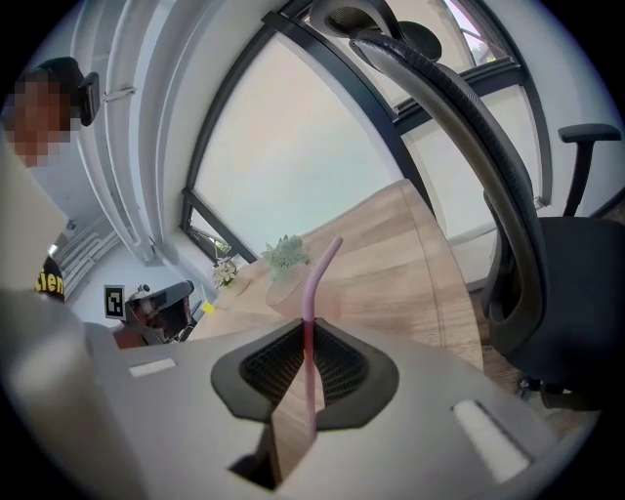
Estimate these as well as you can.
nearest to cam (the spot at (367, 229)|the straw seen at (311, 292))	the straw seen at (311, 292)
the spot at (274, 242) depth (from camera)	139.3 centimetres
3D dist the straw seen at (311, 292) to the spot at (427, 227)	24.3 centimetres
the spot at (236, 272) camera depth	68.8 centimetres
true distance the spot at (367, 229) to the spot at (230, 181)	120.9 centimetres
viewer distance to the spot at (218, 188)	118.6 centimetres
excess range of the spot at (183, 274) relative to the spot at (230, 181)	108.6 centimetres
